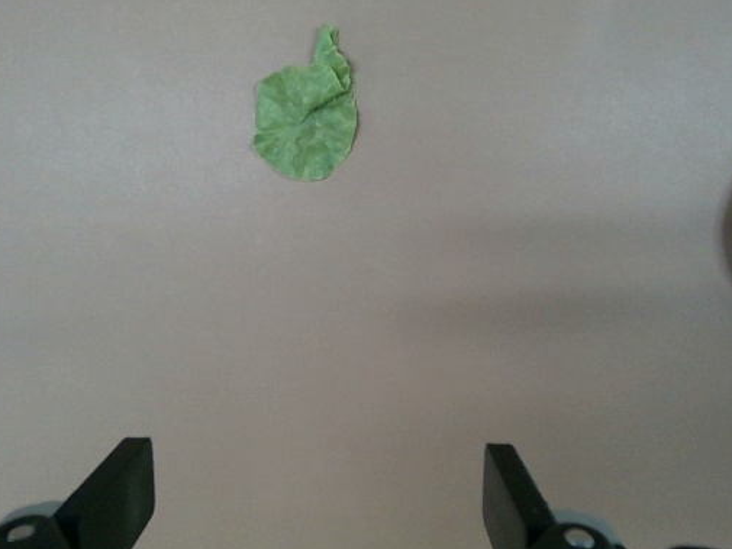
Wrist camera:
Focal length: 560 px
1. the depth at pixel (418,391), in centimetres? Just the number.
61.7
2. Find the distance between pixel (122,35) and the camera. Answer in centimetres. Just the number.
54.8
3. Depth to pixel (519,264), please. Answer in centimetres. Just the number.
59.5
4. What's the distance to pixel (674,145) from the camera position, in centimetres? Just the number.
57.7
